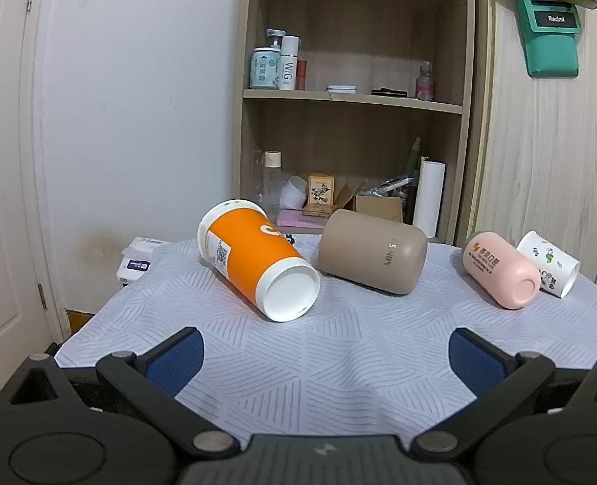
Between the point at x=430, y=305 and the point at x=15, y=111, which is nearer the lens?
The point at x=430, y=305 is nearer.
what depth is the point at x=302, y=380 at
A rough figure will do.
Roughly 26 cm from the viewpoint.
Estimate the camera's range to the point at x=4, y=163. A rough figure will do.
97 cm, roughly.
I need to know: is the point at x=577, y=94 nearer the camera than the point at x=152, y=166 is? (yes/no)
yes
